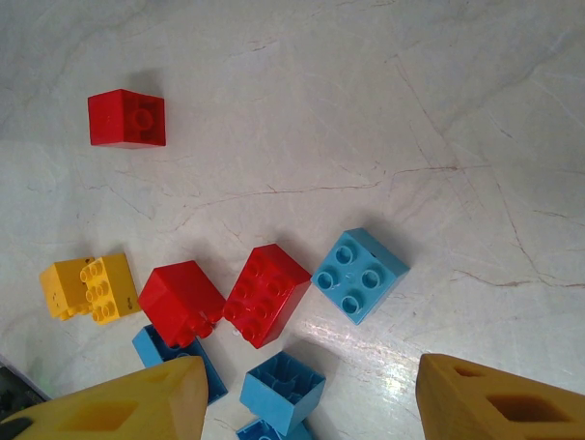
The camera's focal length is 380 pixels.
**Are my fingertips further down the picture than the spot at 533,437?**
No

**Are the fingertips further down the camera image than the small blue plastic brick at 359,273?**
Yes

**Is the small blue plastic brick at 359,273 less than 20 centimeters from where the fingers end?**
Yes

